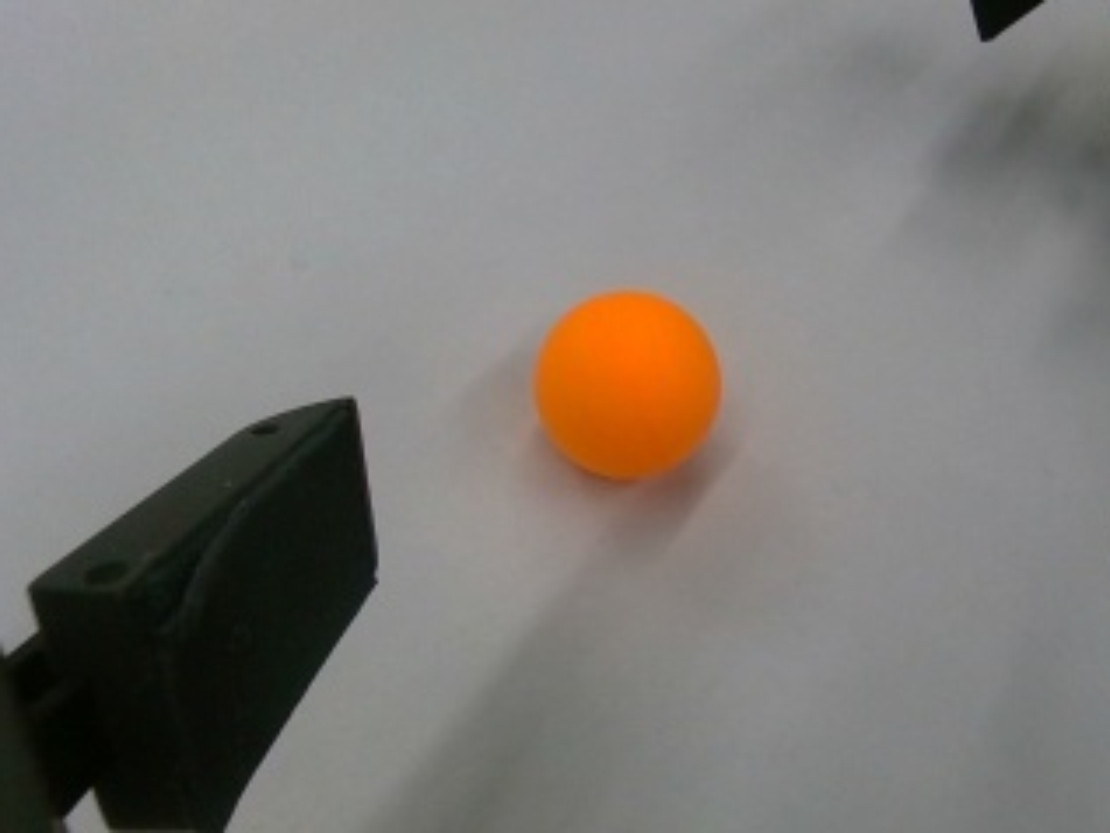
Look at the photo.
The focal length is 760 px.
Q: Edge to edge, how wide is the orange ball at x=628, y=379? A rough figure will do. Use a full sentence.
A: In reality, the orange ball at x=628, y=379 is 38 mm wide.
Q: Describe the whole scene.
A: A smooth orange ball rests on a pale grey surface, with soft shadows around it. A dark gripper finger reaches in from the lower left, and the tip of another dark part shows at the top right. Nothing else is lying on the surface.
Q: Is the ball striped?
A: No, it's plain orange.
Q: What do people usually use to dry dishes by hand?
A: A tea towel.
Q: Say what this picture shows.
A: A plain orange ball sits on a pale grey surface between the dark fingers of a gripper.
